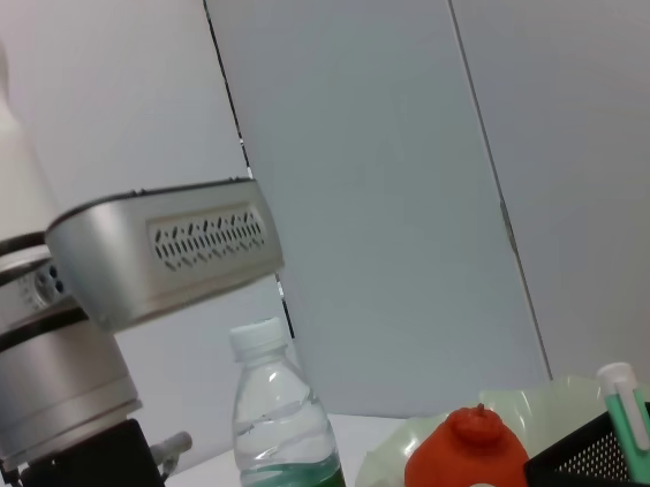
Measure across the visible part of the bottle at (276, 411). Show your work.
Physical size ≈ 5.4 cm
Edges: (233, 421), (321, 402)
Size in pixels = sqrt((321 - 233)^2 + (421 - 402)^2) = 90 px
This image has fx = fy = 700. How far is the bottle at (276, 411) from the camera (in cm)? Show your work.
Distance from the camera = focal length * physical size / size in pixels = 700 * 5.4 / 90 = 42.0 cm
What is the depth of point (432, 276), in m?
0.732
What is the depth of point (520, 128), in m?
0.615
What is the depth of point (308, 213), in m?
0.880
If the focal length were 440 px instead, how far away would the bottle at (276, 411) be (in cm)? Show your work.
Distance from the camera = focal length * physical size / size in pixels = 440 * 5.4 / 90 = 26.4 cm
